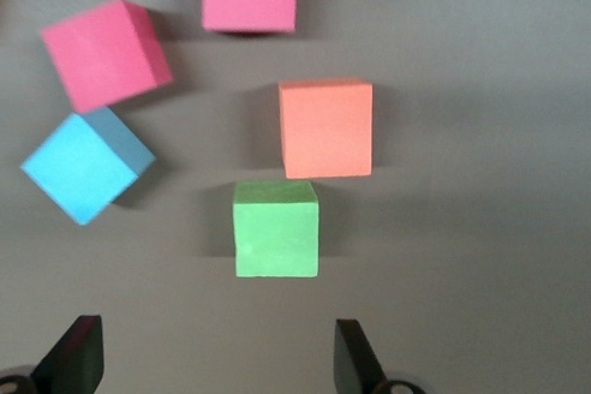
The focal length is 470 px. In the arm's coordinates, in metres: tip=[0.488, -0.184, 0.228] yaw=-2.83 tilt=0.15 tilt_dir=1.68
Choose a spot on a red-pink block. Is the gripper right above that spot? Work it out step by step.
Red-pink block: pixel (106, 52)
Where the gripper would land: (240, 202)
Error right in the picture ~ -0.086 m
Error up in the picture ~ 0.106 m
Picture right, in the arm's axes = (cos(yaw), sin(yaw)) = (cos(-2.83), sin(-2.83)) = (-0.952, -0.307)
Picture up, in the arm's axes = (-sin(yaw), cos(yaw)) = (0.307, -0.952)
Move = error right * picture right + error up * picture up = -0.086 * (-0.952, -0.307) + 0.106 * (0.307, -0.952) = (0.114, -0.075) m
Target = tip + move = (0.488, -0.184) + (0.114, -0.075) = (0.602, -0.259) m
Distance to move = sqrt(0.114**2 + (-0.075)**2) = 0.136 m
Lined up (within 0.02 m)? 0.136 >= 0.02, so no
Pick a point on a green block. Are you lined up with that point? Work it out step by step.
Green block: pixel (274, 212)
Where the gripper would land: (240, 202)
Error right in the picture ~ 0.025 m
Error up in the picture ~ -0.007 m
Picture right, in the arm's axes = (cos(yaw), sin(yaw)) = (cos(-2.83), sin(-2.83)) = (-0.952, -0.307)
Picture up, in the arm's axes = (-sin(yaw), cos(yaw)) = (0.307, -0.952)
Move = error right * picture right + error up * picture up = 0.025 * (-0.952, -0.307) + (-0.007) * (0.307, -0.952) = (-0.026, -0.001) m
Target = tip + move = (0.488, -0.184) + (-0.026, -0.001) = (0.462, -0.185) m
Distance to move = sqrt((-0.026)**2 + (-0.001)**2) = 0.026 m
Lined up (within 0.02 m)? 0.026 >= 0.02, so no
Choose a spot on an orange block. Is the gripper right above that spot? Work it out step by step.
Orange block: pixel (324, 112)
Where the gripper would land: (240, 202)
Error right in the picture ~ 0.059 m
Error up in the picture ~ 0.064 m
Picture right, in the arm's axes = (cos(yaw), sin(yaw)) = (cos(-2.83), sin(-2.83)) = (-0.952, -0.307)
Picture up, in the arm's axes = (-sin(yaw), cos(yaw)) = (0.307, -0.952)
Move = error right * picture right + error up * picture up = 0.059 * (-0.952, -0.307) + 0.064 * (0.307, -0.952) = (-0.037, -0.079) m
Target = tip + move = (0.488, -0.184) + (-0.037, -0.079) = (0.451, -0.263) m
Distance to move = sqrt((-0.037)**2 + (-0.079)**2) = 0.087 m
Lined up (within 0.02 m)? 0.087 >= 0.02, so no
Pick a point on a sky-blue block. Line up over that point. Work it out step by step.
Sky-blue block: pixel (93, 157)
Where the gripper would land: (240, 202)
Error right in the picture ~ -0.102 m
Error up in the picture ~ 0.035 m
Picture right, in the arm's axes = (cos(yaw), sin(yaw)) = (cos(-2.83), sin(-2.83)) = (-0.952, -0.307)
Picture up, in the arm's axes = (-sin(yaw), cos(yaw)) = (0.307, -0.952)
Move = error right * picture right + error up * picture up = -0.102 * (-0.952, -0.307) + 0.035 * (0.307, -0.952) = (0.108, -0.002) m
Target = tip + move = (0.488, -0.184) + (0.108, -0.002) = (0.596, -0.186) m
Distance to move = sqrt(0.108**2 + (-0.002)**2) = 0.108 m
Lined up to begin with (within 0.02 m)? 0.108 >= 0.02, so no
